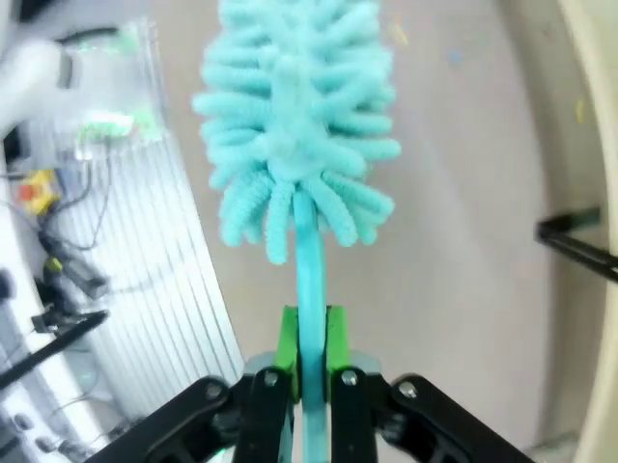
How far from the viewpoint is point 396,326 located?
1.428ft

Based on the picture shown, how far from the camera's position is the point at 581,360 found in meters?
0.398

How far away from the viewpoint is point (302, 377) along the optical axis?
11.7cm

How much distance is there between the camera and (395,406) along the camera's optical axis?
0.086m

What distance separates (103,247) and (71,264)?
0.101m

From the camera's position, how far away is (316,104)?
102 millimetres

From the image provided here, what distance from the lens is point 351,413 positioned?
0.272 ft

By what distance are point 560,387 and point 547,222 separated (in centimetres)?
27.4

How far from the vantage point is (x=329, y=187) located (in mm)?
109

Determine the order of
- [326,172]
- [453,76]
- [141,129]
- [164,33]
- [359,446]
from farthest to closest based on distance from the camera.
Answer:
[141,129] > [164,33] > [453,76] > [326,172] > [359,446]

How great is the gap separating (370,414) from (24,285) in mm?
848

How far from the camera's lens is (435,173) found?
15.26 inches

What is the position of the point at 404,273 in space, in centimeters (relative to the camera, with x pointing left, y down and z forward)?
(-11.7, 4.3, 42.0)

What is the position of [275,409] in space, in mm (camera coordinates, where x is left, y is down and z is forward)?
(9, 46, 87)

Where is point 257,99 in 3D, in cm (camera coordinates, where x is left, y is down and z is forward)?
(1.7, -4.5, 10.6)

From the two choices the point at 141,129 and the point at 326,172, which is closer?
the point at 326,172

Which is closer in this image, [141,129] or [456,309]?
[456,309]

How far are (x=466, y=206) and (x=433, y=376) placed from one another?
238 millimetres

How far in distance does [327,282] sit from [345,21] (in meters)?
0.358

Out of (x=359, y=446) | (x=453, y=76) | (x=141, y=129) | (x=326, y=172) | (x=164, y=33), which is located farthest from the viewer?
(x=141, y=129)

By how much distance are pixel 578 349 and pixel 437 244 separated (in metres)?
0.299

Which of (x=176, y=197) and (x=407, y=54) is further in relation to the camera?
(x=176, y=197)

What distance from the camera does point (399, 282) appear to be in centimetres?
42.3
